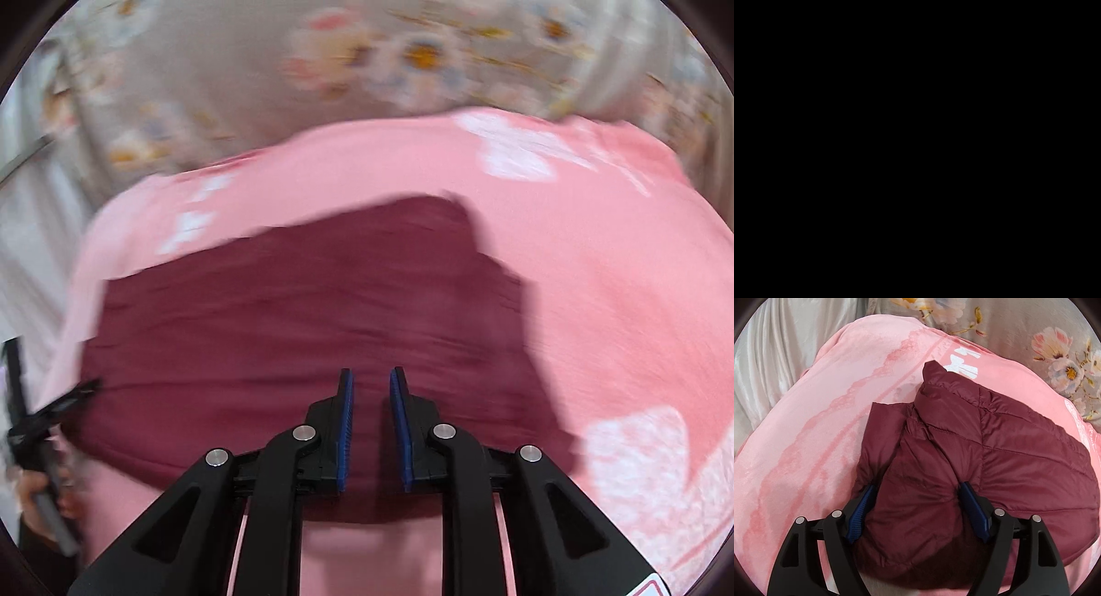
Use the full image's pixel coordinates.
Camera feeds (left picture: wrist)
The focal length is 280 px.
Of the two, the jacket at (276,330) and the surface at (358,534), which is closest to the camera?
surface at (358,534)
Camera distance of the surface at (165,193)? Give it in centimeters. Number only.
48.6
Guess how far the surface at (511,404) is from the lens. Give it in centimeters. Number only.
14.7
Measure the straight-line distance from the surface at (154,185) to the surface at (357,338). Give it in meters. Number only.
0.685
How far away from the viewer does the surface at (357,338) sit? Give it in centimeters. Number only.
17.6
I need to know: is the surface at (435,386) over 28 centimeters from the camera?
no
